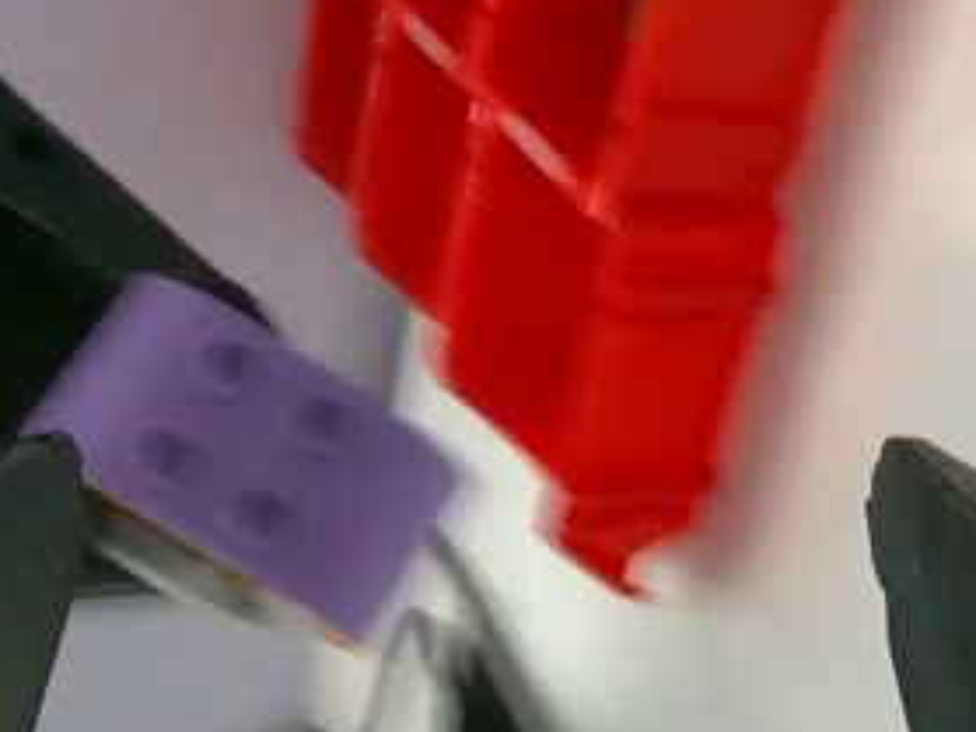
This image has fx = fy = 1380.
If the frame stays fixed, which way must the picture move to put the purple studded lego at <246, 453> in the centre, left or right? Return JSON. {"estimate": "right"}
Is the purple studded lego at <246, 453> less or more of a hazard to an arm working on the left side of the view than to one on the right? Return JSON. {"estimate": "more"}
